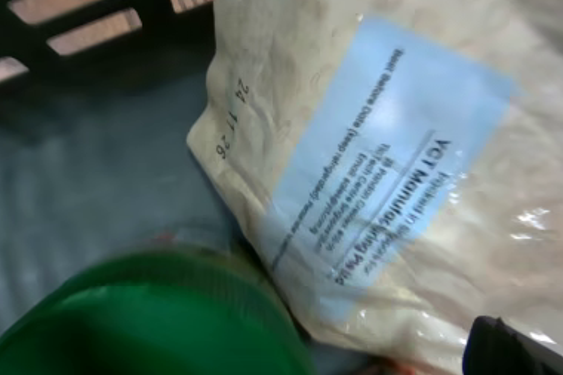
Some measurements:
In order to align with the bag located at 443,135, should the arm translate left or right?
right
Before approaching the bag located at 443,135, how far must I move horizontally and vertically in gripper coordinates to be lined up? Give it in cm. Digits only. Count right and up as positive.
(4.4, 3.7)
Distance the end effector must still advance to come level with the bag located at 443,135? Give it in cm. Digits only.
1.8
